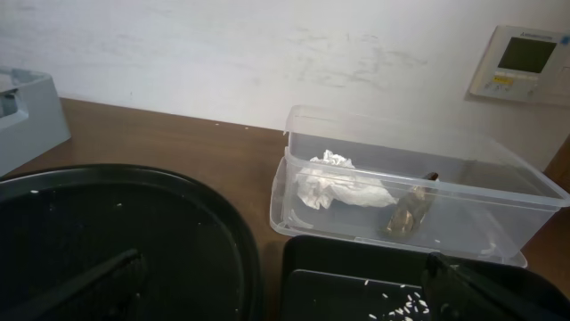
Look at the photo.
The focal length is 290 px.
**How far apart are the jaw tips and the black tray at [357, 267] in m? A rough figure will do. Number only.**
0.23

